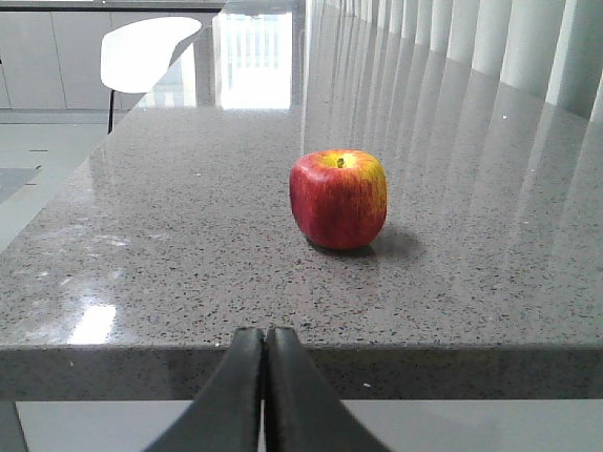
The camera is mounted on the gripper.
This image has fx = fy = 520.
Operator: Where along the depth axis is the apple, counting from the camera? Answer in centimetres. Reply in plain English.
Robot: I'd say 35.2 cm.
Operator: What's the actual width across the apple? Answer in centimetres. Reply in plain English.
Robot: About 6.9 cm, judging by the image.
